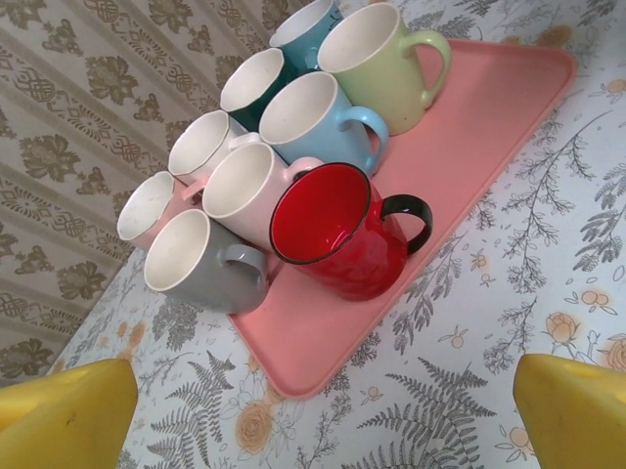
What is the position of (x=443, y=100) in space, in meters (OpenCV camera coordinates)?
(0.129, -0.137, 0.385)

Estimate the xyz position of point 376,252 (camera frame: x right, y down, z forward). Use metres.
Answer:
(0.043, 0.013, 0.276)

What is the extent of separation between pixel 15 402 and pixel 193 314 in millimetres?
389

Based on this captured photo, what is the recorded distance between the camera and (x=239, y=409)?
346mm

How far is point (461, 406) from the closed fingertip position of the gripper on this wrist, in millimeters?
200

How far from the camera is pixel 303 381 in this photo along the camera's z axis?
320 mm

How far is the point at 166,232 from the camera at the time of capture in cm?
35.9

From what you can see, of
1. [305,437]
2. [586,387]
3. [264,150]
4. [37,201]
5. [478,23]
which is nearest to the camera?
[586,387]

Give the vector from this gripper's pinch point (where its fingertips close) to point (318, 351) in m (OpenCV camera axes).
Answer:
(0.000, 0.065, 0.233)

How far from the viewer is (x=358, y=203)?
0.313 meters

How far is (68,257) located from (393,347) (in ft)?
1.727

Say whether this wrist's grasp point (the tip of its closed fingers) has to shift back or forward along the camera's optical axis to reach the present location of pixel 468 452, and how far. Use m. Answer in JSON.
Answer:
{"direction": "forward", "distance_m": 0.142}

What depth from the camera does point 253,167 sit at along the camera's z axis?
0.359 meters

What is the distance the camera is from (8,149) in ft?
1.623

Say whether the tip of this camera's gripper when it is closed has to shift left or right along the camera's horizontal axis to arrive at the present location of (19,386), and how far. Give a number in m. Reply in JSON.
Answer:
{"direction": "left", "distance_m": 0.062}

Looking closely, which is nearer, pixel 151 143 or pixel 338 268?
pixel 338 268

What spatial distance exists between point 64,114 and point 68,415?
1.901 feet

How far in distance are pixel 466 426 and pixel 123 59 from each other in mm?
616

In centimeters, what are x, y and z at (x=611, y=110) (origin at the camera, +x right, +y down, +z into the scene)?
(22.6, -9.5, 28.9)

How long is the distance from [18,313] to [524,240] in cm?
66.6

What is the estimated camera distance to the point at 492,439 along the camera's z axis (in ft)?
0.763

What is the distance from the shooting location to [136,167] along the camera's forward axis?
604 millimetres

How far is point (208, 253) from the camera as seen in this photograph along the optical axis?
312mm

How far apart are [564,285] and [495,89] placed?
20.0cm

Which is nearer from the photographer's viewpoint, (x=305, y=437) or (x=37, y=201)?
(x=305, y=437)

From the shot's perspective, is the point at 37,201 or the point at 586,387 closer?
the point at 586,387

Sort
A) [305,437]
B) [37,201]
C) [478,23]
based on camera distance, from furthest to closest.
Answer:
1. [37,201]
2. [478,23]
3. [305,437]
